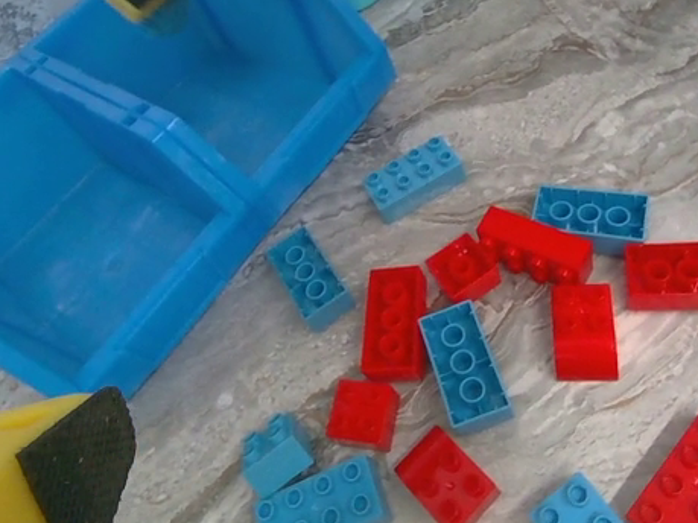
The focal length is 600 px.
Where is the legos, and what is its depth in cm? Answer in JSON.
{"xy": [464, 364], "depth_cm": 32.3}
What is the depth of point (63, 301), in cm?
44.5
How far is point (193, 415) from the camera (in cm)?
36.4
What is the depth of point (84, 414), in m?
0.08
